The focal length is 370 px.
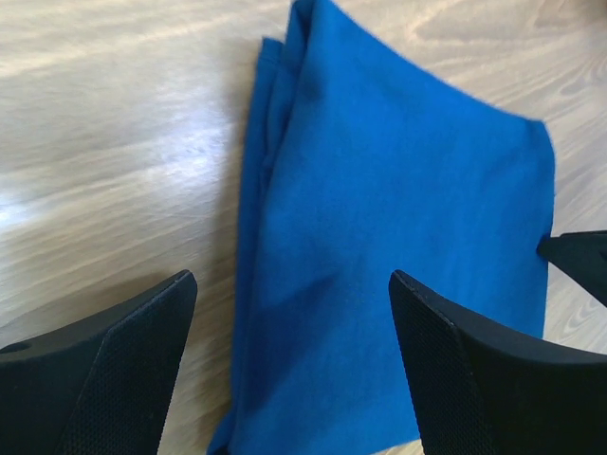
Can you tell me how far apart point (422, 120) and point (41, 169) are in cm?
17.9

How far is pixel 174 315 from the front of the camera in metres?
0.13

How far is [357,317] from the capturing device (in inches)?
6.98

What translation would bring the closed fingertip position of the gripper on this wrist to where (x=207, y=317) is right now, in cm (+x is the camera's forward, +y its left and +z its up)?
(1.8, 3.8, -2.0)

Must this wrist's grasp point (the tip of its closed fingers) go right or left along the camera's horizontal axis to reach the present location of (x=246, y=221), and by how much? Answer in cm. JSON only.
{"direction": "left", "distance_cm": 2.1}

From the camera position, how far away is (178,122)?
6.09 inches

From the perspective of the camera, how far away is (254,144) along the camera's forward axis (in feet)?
0.55

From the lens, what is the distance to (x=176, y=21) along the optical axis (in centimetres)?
15.1

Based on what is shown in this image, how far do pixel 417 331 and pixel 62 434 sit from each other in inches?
3.64

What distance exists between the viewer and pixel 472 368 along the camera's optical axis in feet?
0.25

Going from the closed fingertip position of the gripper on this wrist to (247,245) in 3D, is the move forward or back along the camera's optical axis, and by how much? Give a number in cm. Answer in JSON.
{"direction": "forward", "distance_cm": 1.9}

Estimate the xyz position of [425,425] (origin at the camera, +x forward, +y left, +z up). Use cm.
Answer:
(10.7, -3.5, -5.6)

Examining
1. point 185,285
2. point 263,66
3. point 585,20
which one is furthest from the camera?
point 585,20

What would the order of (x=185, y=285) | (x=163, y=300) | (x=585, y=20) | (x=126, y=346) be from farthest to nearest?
(x=585, y=20), (x=185, y=285), (x=163, y=300), (x=126, y=346)

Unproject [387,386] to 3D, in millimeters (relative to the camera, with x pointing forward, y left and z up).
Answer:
(188, -41, -78)

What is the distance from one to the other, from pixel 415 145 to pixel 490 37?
12.5cm

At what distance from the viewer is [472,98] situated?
232 millimetres

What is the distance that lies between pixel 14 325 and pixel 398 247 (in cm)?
16.8

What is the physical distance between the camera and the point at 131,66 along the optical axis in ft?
0.47

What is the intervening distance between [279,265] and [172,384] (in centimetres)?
5.9

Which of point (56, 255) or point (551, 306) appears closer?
point (56, 255)

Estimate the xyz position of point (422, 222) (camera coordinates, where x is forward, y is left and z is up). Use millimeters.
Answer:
(208, -65, 5)

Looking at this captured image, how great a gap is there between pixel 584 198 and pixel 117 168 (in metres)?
0.39

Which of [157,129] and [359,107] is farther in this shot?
[359,107]

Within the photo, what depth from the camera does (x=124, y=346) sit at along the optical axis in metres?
0.09

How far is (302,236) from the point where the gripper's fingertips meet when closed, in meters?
0.02

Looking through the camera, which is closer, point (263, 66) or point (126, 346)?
point (126, 346)
